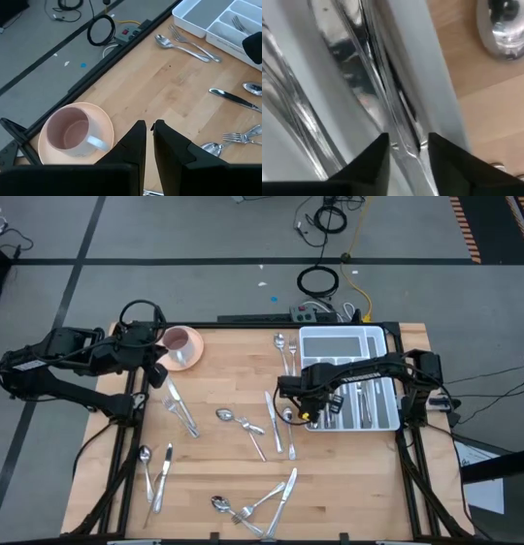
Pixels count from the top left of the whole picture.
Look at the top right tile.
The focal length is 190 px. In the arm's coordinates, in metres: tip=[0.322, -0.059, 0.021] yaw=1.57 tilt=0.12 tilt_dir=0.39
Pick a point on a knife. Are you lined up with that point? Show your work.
Knife: at (399, 126)
Where the gripper would land: (401, 118)
Error right in the picture ≈ -0.002 m
Error up in the picture ≈ -0.007 m
Picture right, in the arm's axes = (cos(yaw), sin(yaw)) = (cos(1.57), sin(1.57)) = (0.001, 1.000)
Picture up, in the arm's axes = (-sin(yaw), cos(yaw)) = (-1.000, 0.001)
Move = error right × picture right + error up × picture up = -0.002 × (0.001, 1.000) + (-0.007) × (-1.000, 0.001) = (0.007, -0.002) m
Target = tip + move = (0.322, -0.059) + (0.007, -0.002) = (0.329, -0.061) m
Distance to move = √(0.007² + (-0.002)²) = 0.007 m
Lined up (within 0.02 m)? 0.007 < 0.02, so yes
